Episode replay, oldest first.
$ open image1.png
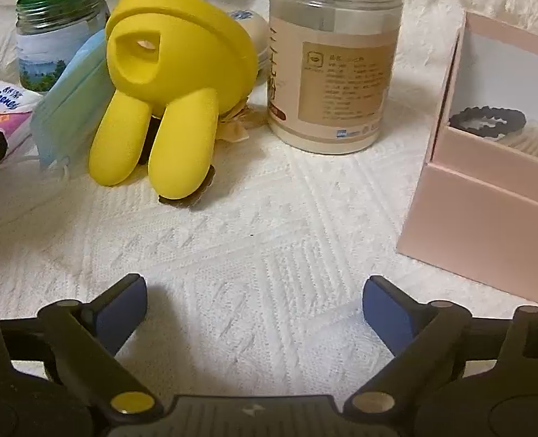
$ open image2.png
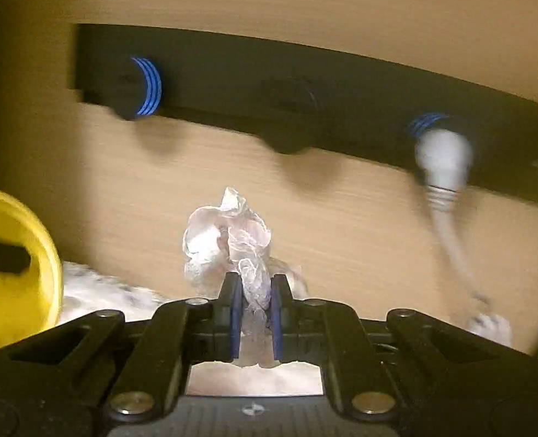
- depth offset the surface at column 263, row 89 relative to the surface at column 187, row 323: 219 millimeters
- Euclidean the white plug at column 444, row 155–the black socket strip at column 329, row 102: 101 millimeters
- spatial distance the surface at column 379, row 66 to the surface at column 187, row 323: 269 millimeters
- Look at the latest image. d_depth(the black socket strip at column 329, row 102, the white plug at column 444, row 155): 50 millimeters
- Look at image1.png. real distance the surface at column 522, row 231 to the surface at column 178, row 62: 171 millimeters
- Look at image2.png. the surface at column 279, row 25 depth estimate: 313 millimeters
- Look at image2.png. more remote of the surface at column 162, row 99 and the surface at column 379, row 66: the surface at column 162, row 99
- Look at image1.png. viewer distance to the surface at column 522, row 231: 142 millimeters
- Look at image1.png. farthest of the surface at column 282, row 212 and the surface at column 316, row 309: the surface at column 282, row 212
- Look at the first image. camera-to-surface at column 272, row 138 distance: 245 millimeters
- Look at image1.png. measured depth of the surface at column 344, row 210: 202 millimeters
